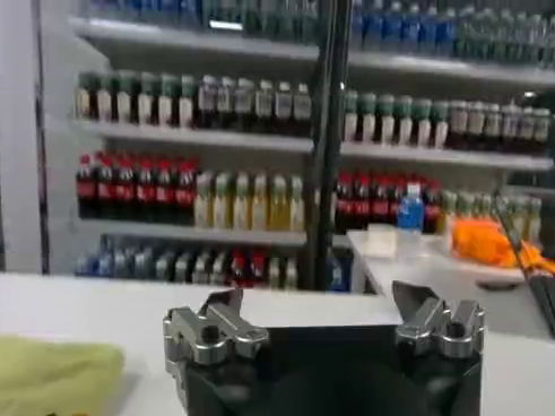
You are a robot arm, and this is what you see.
<question>I need to know which of the point at (40, 97) and the shirt located at (25, 373) is farther from the camera.</question>
<answer>The more distant is the point at (40, 97).</answer>
<question>I need to know which of the point at (496, 76) and the point at (35, 271) is farther from the camera.</question>
<answer>The more distant is the point at (35, 271).</answer>
<question>I need to know which of the point at (465, 165) and the point at (552, 284) is farther from the camera.</question>
<answer>The more distant is the point at (465, 165).</answer>
<question>I need to know which of the point at (366, 158) and the point at (16, 40) is farther from the camera.</question>
<answer>The more distant is the point at (16, 40).</answer>
<question>How far is the shirt located at (25, 373) away from the point at (35, 271)? [m]</question>
<answer>It comes to 2.05 metres.</answer>
<question>How long would a straight line from the point at (552, 284) to the point at (40, 97) be? [m]</question>
<answer>Best guess: 1.58 metres.</answer>
